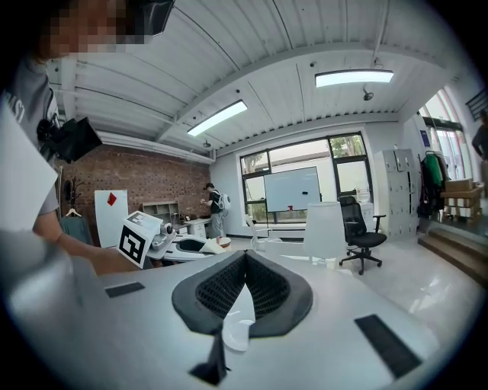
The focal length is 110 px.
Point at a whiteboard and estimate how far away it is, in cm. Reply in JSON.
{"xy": [295, 187], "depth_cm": 238.2}
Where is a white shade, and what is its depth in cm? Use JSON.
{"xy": [324, 241], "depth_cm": 32.2}
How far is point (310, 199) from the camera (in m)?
2.234
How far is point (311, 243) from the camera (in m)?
0.355
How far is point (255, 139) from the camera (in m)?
3.026
